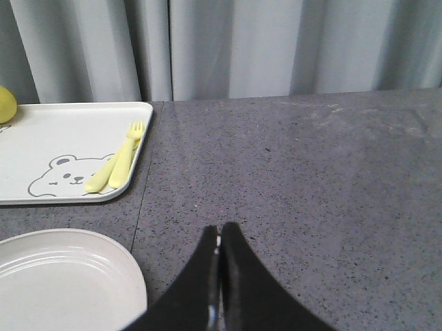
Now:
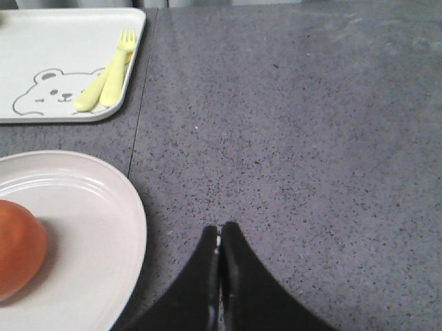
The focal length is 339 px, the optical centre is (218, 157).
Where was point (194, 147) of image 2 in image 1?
[193, 224]
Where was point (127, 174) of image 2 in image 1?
[129, 250]
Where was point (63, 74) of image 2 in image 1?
[76, 159]
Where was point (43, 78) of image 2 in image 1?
[57, 163]
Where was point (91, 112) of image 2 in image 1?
[99, 193]
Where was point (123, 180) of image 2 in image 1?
[126, 254]
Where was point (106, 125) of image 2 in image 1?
[112, 205]
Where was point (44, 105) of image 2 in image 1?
[57, 187]
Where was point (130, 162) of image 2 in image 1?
[133, 239]
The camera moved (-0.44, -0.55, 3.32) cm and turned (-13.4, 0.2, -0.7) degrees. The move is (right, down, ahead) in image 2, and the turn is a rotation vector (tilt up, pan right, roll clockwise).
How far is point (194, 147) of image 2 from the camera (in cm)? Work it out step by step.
In image 1: (193, 224)
Lens distortion: small
With the camera's turn undone = (193, 224) rotated by (13.4, -0.2, 0.7) degrees = (192, 144)
Shift in y = 144 - 147 = -3 px, too small to triangulate
Depth: about 34.9 cm
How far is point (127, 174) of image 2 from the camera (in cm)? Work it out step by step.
In image 1: (129, 250)
Lens distortion: small
With the camera's turn undone = (129, 250) rotated by (13.4, -0.2, 0.7) degrees = (130, 167)
Shift in y = 167 - 174 = -7 px, too small to triangulate
Depth: about 32.7 cm
